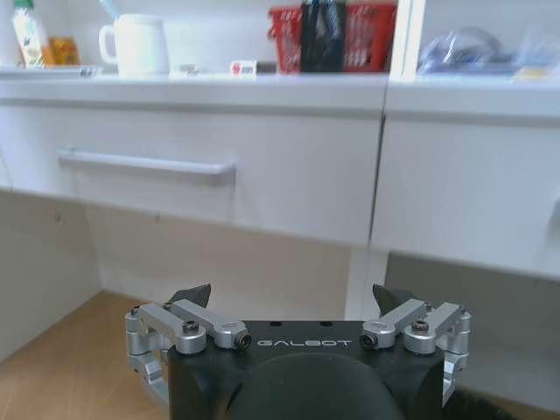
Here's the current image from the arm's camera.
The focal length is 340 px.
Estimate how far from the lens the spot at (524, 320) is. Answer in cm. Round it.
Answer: 80
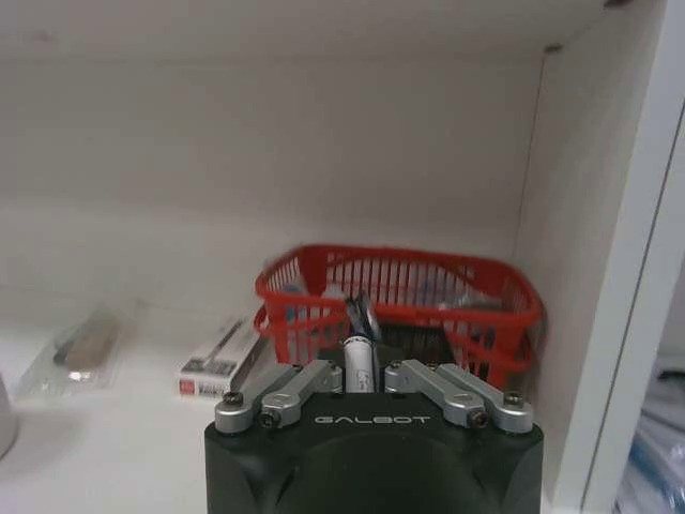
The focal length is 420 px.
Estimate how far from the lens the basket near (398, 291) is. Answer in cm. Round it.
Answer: 51
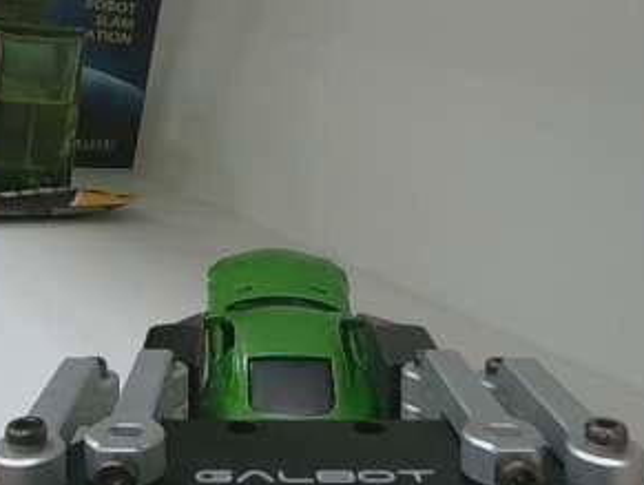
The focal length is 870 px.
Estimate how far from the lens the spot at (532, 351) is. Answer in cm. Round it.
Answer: 34
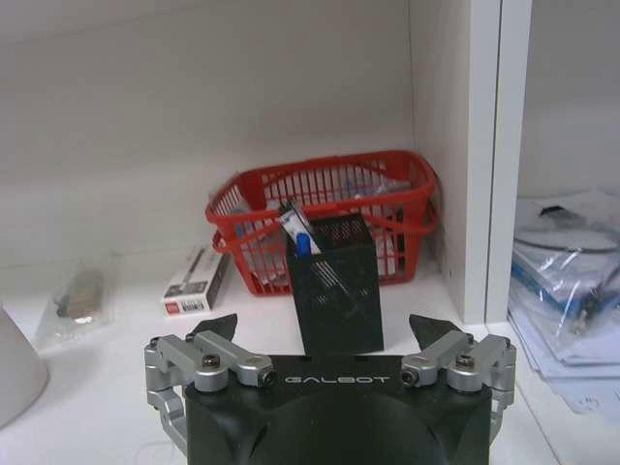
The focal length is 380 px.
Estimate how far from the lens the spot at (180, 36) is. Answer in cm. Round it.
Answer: 48
